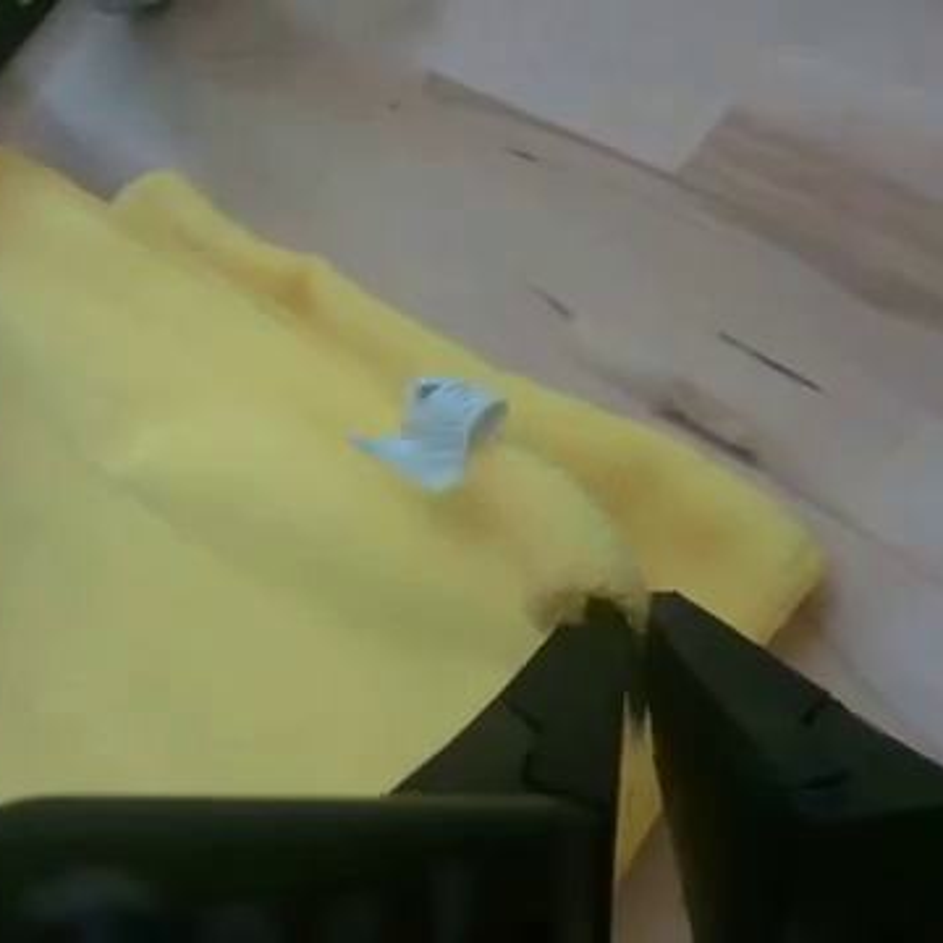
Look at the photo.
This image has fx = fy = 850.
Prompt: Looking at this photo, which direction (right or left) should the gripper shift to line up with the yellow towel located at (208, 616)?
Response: left

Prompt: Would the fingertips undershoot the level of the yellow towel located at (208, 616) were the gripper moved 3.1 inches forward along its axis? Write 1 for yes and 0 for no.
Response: 1

